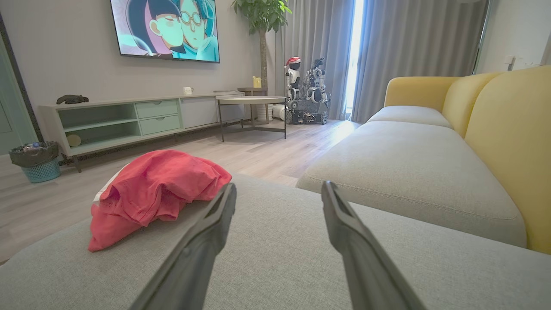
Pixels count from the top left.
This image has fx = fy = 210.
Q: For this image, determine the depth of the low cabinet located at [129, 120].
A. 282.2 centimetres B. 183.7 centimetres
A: B
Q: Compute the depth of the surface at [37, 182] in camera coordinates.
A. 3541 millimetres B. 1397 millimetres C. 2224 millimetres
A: B
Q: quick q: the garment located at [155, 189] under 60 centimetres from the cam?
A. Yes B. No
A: A
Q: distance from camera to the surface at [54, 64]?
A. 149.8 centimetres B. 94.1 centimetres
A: A
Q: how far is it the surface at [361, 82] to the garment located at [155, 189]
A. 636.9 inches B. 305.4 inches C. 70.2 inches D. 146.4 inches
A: D
